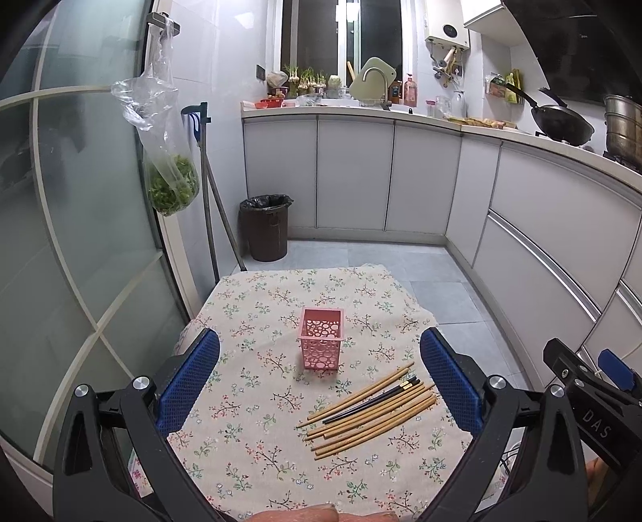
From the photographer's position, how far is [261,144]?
1.211 metres

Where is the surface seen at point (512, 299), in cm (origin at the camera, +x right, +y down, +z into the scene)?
(75.9, 14.7, 75.8)

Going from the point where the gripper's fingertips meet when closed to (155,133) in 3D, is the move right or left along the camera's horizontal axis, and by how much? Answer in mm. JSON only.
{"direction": "left", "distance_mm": 222}

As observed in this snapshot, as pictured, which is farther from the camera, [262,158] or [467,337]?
[262,158]

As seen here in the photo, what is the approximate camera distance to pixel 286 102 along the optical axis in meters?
1.485

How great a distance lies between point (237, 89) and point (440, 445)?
4.957 feet

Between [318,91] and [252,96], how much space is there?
0.566 m

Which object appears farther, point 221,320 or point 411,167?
point 411,167

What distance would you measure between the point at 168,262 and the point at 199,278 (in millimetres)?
389

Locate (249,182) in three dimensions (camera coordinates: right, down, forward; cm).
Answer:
(-41.0, -45.8, 133.0)

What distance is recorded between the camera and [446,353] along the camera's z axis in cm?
8.7

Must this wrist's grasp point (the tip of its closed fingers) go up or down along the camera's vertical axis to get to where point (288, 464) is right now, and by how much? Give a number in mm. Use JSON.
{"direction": "down", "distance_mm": 278}

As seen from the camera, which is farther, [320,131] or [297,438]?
[320,131]

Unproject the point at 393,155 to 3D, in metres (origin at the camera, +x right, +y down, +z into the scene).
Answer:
(0.388, -0.573, 1.209)

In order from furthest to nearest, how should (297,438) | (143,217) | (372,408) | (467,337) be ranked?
1. (467,337)
2. (143,217)
3. (372,408)
4. (297,438)

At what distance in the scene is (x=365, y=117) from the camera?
43.74 inches

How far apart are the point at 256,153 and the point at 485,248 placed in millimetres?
1278

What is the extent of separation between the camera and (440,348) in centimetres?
9.2

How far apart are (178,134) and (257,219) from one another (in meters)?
0.841

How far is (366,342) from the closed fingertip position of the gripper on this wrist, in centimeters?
42.3

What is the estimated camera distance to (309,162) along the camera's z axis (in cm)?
125.7

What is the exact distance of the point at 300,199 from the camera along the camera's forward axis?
1375mm

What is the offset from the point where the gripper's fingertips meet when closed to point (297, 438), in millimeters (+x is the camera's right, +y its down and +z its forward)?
(-38, 253, 197)

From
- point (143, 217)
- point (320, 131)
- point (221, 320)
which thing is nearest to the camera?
point (143, 217)

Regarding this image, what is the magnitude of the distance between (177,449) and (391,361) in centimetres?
44.9

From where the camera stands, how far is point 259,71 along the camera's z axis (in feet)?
3.987

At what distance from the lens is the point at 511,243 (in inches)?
30.58
